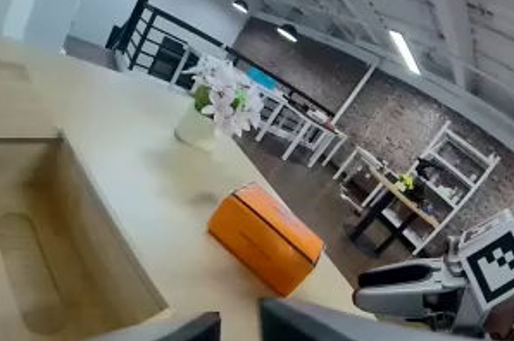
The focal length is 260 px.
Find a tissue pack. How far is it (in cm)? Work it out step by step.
Position in the image: (266, 240)
Endpoints: (223, 198), (308, 276)
Span in the image = sqrt((308 - 223)^2 + (276 - 198)^2) = 115 px
Real span: about 15.5 cm
Depth = focal length * real span / span in the image = 260 * 15.5 / 115 = 35.0 cm
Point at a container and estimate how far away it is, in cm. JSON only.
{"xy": [30, 250], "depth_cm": 19.5}
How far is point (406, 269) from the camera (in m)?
0.30
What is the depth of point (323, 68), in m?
5.05
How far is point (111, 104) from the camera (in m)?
0.53
